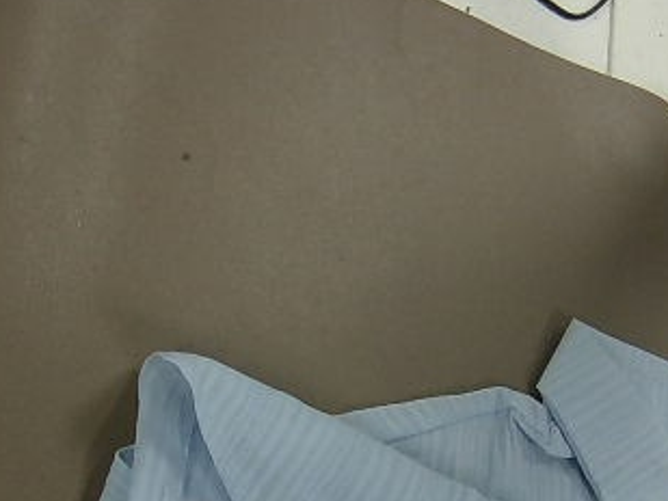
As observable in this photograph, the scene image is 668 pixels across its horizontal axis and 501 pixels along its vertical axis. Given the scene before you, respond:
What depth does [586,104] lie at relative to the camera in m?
0.479

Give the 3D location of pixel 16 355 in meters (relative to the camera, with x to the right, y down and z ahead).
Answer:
(-0.102, 0.033, 0.315)

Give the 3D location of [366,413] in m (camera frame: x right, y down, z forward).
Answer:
(0.012, 0.061, 0.374)

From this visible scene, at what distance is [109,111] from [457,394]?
17.1 centimetres

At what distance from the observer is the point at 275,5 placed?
0.410 meters

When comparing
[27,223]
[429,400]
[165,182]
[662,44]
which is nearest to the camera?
[27,223]

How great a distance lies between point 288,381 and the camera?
0.363 metres

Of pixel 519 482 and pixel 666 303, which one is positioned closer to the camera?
pixel 519 482

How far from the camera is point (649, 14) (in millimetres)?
698

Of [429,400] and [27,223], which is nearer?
[27,223]

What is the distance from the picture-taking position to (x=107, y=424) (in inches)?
12.72

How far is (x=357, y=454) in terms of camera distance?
359mm

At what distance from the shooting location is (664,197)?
487mm

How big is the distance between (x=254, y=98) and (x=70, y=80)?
0.072 metres

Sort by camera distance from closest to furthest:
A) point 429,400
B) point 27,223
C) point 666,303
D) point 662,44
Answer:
point 27,223, point 429,400, point 666,303, point 662,44

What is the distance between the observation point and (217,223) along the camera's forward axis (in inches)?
14.44

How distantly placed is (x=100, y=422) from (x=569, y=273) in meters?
0.220

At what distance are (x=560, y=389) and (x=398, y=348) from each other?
0.073 metres

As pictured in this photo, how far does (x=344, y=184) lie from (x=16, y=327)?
0.144 m

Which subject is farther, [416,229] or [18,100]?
[416,229]

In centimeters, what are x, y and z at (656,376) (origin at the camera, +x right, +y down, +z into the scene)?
(14.0, 5.6, 44.8)

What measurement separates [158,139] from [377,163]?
0.093m

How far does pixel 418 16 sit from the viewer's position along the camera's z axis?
17.55 inches
